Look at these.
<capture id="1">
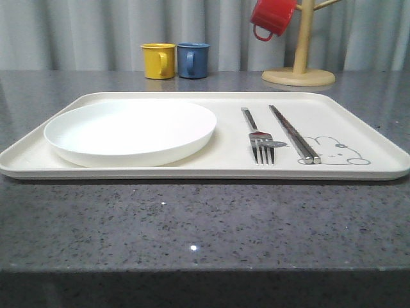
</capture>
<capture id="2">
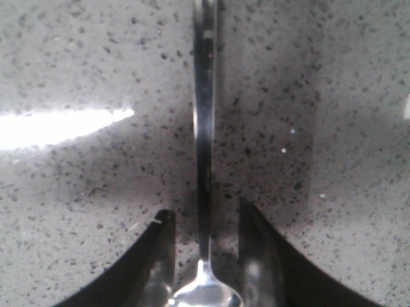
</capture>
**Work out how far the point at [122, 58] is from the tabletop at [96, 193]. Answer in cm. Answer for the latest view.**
5.3

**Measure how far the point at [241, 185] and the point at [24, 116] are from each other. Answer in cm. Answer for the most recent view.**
8.5

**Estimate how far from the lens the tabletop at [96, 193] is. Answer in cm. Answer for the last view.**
12.4

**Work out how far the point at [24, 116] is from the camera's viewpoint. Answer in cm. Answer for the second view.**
11.2

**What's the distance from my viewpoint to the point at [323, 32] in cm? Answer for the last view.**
11.4

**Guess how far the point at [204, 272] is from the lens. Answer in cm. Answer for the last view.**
13.1

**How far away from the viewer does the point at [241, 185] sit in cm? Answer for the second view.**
13.0

